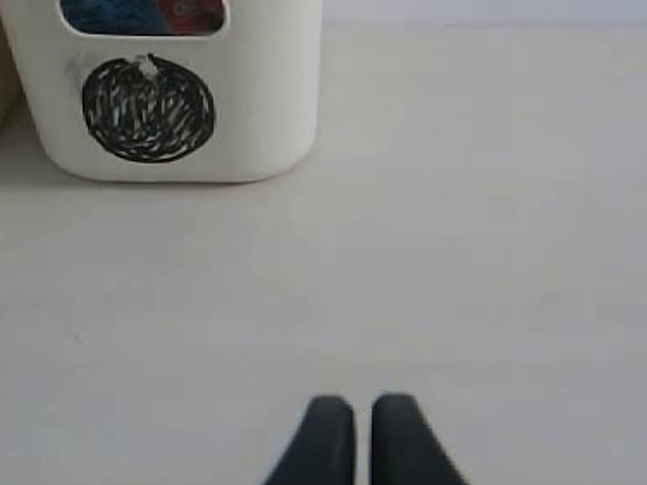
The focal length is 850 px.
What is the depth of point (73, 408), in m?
0.343
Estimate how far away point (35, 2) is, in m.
0.402
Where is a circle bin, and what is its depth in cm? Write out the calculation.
Position in the image: (233, 121)
Edges: (15, 54), (322, 5)
Span in the image = √((322 − 15)² + (54 − 5)²) = 311 px
Actual span ≈ 15.6 cm
Depth = focal length × actual span ÷ span in the image = 850 × 15.6 ÷ 311 = 42.6 cm
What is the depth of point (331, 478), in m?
0.091
